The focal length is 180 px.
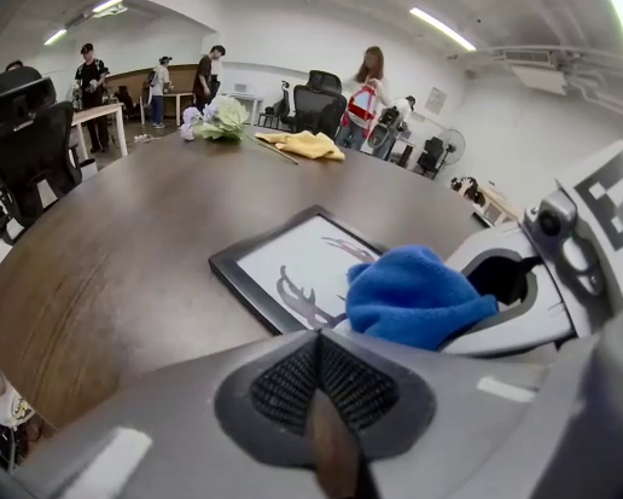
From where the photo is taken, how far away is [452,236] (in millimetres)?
332

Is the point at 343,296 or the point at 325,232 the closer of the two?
the point at 343,296

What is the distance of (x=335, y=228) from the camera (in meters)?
0.216

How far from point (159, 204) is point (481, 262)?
0.322 metres

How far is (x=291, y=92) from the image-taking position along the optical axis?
3055 mm

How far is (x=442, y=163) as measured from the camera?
11.210 feet

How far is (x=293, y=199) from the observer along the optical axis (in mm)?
255

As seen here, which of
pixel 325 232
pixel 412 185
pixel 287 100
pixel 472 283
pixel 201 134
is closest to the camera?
pixel 472 283

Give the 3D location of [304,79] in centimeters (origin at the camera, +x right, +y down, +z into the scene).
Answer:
(-13.8, -346.9, 286.2)

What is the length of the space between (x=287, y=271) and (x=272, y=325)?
0.051 metres

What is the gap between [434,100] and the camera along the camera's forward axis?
2923mm

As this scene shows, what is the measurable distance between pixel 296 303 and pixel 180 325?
0.274ft

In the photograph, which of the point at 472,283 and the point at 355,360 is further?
the point at 472,283

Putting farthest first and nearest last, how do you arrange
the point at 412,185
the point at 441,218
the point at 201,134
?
1. the point at 412,185
2. the point at 441,218
3. the point at 201,134

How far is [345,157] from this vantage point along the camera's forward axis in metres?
0.529

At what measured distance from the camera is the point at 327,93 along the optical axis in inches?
45.07

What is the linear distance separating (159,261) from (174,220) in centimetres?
5.8

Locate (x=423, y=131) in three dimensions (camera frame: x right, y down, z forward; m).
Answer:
(2.656, -2.800, 3.434)

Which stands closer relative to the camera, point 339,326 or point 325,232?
point 339,326

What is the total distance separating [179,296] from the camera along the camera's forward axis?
4.57 inches

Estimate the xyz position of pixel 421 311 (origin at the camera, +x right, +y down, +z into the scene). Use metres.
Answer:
(0.063, 0.036, 0.092)

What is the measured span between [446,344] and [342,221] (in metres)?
0.175

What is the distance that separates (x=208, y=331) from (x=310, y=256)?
107 mm
